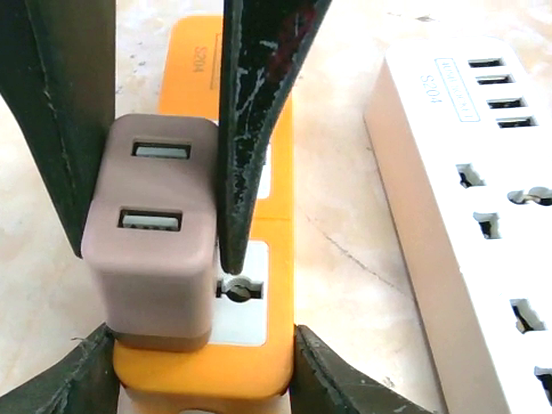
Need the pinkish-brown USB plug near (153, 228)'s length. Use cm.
5.5cm
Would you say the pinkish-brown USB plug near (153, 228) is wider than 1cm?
Yes
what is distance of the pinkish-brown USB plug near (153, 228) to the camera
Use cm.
9.7cm
